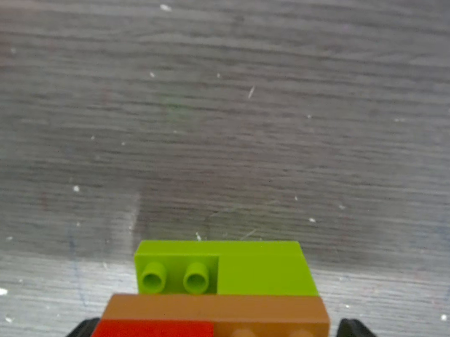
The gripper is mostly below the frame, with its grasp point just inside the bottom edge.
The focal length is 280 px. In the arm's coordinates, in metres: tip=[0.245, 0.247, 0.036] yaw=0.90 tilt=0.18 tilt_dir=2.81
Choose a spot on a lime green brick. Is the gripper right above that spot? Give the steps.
Lime green brick: at (219, 266)
Spot straight below the gripper: (235, 285)
Offset right in the picture ≈ -0.004 m
Offset up in the picture ≈ 0.023 m
Picture right, in the arm's axes = (cos(yaw), sin(yaw)) = (cos(0.90), sin(0.90)) = (0.622, 0.783)
Picture up, in the arm's axes = (-sin(yaw), cos(yaw)) = (-0.783, 0.622)
Move = offset right × picture right + offset up × picture up = -0.004 × (0.622, 0.783) + 0.023 × (-0.783, 0.622) = (-0.020, 0.011) m
New position = tip + move = (0.245, 0.247) + (-0.020, 0.011) = (0.225, 0.258) m
Distance to move = √((-0.020)² + 0.011²) = 0.023 m
Lined up (within 0.02 m)? 0.023 ≥ 0.02, so no
